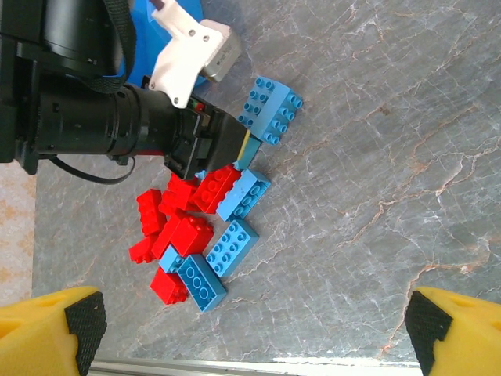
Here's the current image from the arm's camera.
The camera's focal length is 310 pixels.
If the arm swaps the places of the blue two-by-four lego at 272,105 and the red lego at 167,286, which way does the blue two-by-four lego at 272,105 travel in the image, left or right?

left

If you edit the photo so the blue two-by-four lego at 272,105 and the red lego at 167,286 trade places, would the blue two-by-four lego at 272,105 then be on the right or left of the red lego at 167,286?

left

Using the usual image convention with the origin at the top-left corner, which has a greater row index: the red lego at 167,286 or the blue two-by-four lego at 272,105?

the red lego

